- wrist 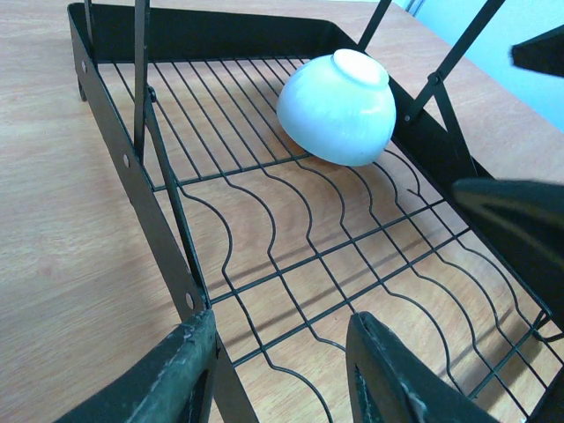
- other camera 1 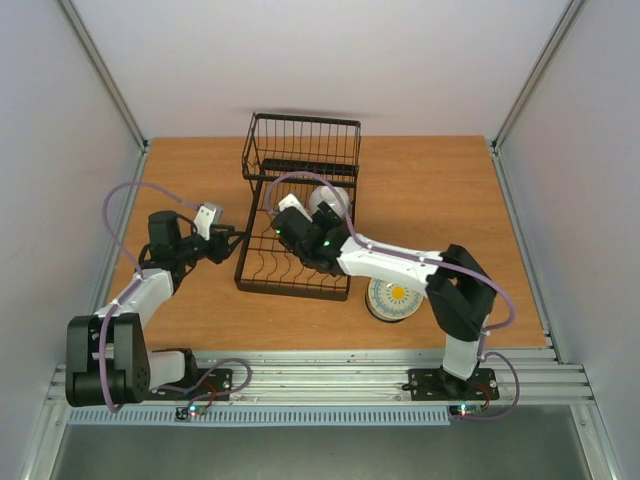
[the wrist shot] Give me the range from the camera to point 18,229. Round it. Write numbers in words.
Twenty-two centimetres.
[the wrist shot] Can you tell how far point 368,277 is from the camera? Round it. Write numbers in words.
Twenty-eight centimetres.
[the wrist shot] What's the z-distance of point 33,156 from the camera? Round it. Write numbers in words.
Twenty-five centimetres.
